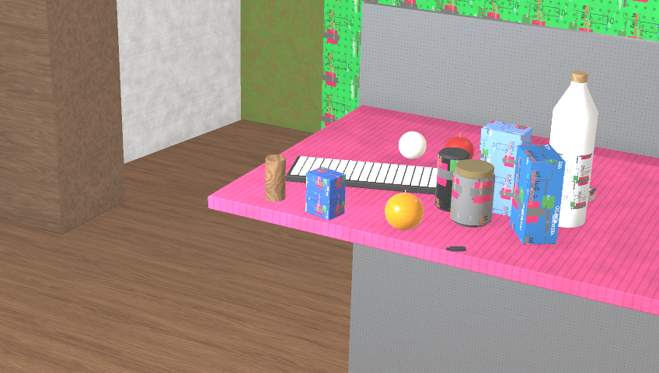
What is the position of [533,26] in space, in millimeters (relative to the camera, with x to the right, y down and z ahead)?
(494, -387, 2667)

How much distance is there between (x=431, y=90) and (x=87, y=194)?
1.91 metres

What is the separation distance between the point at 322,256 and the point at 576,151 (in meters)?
2.02

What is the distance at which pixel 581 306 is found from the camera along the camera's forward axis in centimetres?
284.7

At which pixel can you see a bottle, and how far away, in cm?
(575, 147), 216.3 cm

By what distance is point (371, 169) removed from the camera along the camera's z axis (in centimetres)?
246.8

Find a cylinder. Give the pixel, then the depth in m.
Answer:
(275, 178), 2.292 m

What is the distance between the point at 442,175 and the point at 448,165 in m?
0.03

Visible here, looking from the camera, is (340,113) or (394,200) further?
(340,113)

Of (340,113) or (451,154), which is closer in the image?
(451,154)

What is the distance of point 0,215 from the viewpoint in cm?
433.0

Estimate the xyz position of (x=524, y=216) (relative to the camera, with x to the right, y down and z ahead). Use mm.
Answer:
(378, 58, 2128)

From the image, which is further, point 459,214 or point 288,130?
point 288,130

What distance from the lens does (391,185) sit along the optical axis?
2.38m

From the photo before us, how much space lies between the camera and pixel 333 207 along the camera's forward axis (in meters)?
2.23

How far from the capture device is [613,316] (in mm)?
2815

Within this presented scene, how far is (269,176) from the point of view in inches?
90.36

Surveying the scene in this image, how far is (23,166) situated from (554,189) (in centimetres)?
262.0

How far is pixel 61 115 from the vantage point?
4.07m
